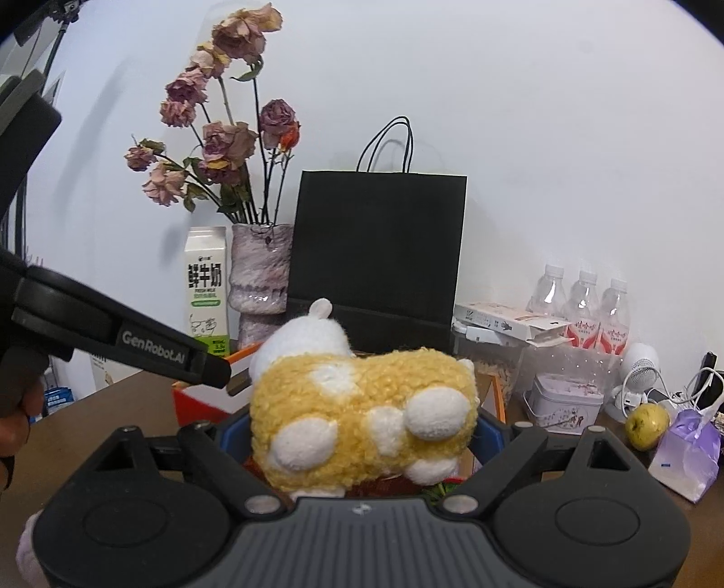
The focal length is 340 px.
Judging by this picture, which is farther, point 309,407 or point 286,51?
point 286,51

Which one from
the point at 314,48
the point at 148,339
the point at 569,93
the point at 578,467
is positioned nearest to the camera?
the point at 578,467

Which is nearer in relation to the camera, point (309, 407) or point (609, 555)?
point (609, 555)

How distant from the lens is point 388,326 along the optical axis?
0.478 m

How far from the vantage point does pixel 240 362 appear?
418 mm

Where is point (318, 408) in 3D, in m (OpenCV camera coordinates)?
(-0.015, 0.027, 0.108)

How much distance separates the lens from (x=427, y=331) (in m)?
0.460

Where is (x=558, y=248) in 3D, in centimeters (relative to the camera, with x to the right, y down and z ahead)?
(32.1, -12.9, 47.9)

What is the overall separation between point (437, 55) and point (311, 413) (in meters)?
0.641

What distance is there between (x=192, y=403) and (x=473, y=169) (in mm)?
526

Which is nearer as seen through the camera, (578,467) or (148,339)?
(578,467)

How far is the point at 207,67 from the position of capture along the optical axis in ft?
1.193

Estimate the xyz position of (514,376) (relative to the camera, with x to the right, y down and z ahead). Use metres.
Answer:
(0.220, 0.073, 0.454)

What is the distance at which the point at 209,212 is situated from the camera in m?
0.668

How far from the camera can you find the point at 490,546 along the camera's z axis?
4.3 centimetres

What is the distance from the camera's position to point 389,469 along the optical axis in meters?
0.112

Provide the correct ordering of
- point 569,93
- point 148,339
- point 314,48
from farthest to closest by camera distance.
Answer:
point 314,48, point 569,93, point 148,339

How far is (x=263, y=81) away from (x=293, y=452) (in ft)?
2.468

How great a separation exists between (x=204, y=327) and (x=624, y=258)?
73.5cm

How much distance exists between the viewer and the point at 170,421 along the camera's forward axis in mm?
365

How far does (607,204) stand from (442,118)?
319 mm

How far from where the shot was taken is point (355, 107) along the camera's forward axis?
52.4cm

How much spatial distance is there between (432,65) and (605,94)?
0.326 meters
